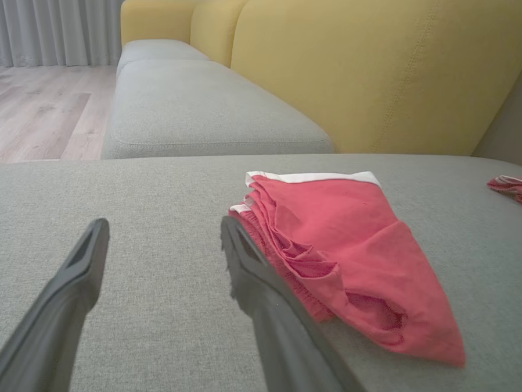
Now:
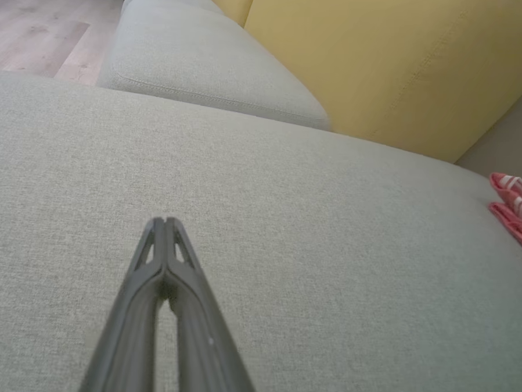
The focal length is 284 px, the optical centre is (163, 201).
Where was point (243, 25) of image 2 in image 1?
[229, 65]
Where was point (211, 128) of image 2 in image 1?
[209, 180]
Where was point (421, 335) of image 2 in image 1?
[465, 365]
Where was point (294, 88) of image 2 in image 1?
[288, 116]
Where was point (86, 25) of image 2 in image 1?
[88, 94]
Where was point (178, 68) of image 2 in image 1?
[173, 124]
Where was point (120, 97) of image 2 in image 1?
[121, 167]
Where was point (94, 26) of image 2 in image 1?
[95, 94]
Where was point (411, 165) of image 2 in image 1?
[422, 172]
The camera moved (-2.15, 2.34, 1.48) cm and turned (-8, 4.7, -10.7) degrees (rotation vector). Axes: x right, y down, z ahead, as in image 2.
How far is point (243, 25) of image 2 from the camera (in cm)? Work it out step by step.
Same point in image 1: (229, 65)
Lens distortion: small
Without the rotation = (229, 65) rotated by (8, -4.7, 10.7) degrees = (238, 30)
Disparity in x = 238 - 243 = -5 px, too small to triangulate
Depth by eye: about 147.2 cm
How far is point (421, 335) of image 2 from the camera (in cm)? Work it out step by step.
Same point in image 1: (465, 365)
Lens distortion: too large to triangulate
Depth by eye: about 21.2 cm
